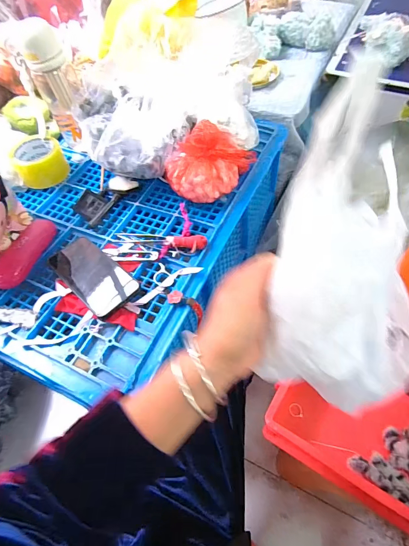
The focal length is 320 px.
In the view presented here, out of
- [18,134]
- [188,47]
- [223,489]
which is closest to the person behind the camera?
[223,489]

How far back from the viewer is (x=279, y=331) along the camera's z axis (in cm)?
28.1

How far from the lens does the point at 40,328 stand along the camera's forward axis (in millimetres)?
481

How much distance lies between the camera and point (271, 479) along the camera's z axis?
0.799 meters

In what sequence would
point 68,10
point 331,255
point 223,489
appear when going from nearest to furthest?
point 331,255, point 223,489, point 68,10

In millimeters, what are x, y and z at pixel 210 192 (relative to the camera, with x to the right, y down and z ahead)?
(10, -140, 564)

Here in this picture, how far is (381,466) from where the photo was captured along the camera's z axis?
502 mm

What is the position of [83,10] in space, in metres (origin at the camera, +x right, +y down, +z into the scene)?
(-0.306, -0.664, 0.822)

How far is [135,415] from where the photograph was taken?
291mm

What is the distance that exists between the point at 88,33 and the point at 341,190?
0.933 meters

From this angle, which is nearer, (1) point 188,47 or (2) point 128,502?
(2) point 128,502

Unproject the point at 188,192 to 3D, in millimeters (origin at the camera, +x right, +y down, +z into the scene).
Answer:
(-28, -138, 560)

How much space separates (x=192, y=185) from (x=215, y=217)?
0.071m

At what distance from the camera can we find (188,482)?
1.540ft

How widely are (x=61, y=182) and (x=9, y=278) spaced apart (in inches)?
9.96

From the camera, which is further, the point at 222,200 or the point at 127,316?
the point at 222,200

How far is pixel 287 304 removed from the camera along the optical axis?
0.880 feet

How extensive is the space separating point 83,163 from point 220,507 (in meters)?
0.680

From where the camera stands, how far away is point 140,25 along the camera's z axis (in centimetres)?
59.3

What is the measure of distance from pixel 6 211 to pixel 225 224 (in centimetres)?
36.3

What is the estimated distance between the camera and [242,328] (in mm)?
275

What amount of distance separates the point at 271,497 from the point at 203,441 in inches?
16.75

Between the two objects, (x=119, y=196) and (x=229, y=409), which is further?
(x=119, y=196)
